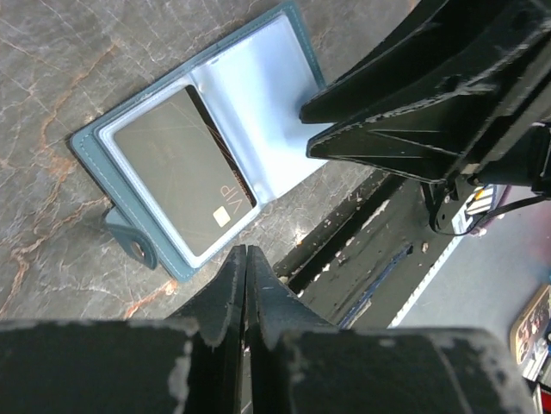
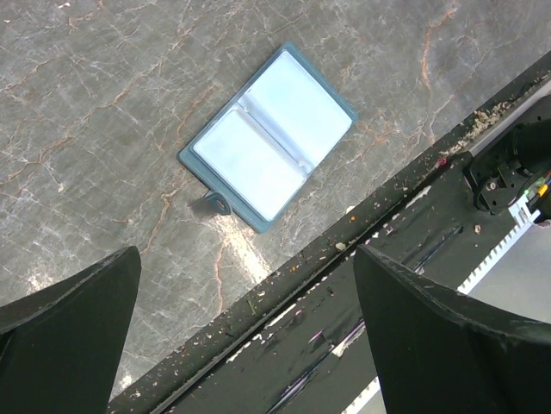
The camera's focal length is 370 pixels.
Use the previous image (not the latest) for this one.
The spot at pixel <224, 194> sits 22.5cm from the camera.
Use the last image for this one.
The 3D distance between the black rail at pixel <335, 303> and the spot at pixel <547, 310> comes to 31.0cm.
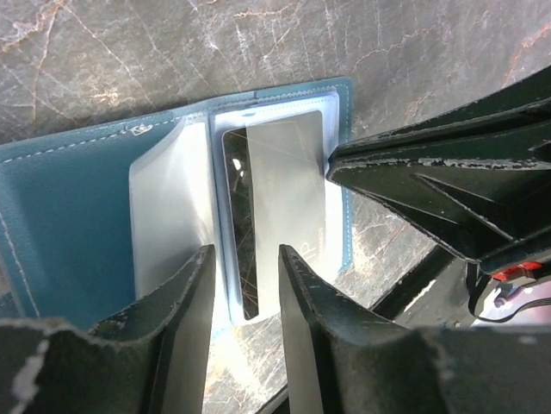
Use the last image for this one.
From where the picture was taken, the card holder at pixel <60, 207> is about 11.4cm away.
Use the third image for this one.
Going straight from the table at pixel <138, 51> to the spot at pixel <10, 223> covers 6.6cm.
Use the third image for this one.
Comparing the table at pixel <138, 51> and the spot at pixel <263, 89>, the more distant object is the spot at pixel <263, 89>.
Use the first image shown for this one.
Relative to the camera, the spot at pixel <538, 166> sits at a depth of 36.0cm.
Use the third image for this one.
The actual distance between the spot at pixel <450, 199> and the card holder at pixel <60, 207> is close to 14.9cm.
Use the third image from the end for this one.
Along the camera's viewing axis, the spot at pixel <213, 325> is 7.3cm out.
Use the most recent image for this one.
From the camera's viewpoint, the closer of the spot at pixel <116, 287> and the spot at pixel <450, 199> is the spot at pixel <116, 287>.
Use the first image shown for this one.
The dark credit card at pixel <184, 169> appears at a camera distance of 20.6cm.
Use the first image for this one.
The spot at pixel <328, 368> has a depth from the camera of 3.1cm.
